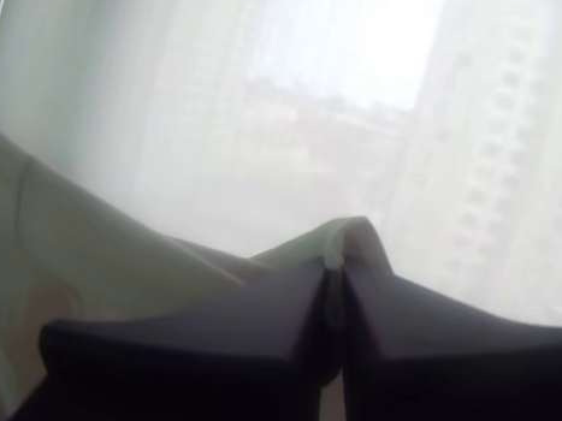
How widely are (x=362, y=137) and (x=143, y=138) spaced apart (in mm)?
361

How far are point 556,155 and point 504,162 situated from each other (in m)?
0.072

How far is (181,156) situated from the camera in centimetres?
63.5

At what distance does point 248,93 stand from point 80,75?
1.192ft

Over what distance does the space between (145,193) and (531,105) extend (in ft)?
1.978

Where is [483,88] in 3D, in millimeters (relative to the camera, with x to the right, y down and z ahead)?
(250, -149, 453)

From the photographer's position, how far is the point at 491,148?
1.531 ft

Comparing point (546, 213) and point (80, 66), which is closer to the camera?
point (546, 213)

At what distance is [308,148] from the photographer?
1.826 feet

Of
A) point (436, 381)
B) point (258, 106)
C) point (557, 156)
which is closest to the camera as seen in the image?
point (436, 381)

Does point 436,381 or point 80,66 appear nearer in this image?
point 436,381

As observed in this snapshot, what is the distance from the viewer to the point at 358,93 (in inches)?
20.24

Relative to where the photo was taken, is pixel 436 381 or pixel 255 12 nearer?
pixel 436 381

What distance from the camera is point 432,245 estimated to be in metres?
0.525

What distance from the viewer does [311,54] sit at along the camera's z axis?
0.524 metres

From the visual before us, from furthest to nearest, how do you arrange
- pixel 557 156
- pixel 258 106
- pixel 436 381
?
1. pixel 258 106
2. pixel 557 156
3. pixel 436 381

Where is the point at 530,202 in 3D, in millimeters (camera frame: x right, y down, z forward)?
(317, -3, 462)

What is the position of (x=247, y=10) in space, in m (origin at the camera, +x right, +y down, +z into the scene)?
(-0.055, -0.282, 0.540)

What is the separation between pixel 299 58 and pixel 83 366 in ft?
1.769

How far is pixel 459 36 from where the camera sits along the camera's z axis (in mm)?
449

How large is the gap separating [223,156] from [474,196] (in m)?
0.360

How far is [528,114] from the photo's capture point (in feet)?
1.436

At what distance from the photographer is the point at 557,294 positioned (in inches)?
18.61
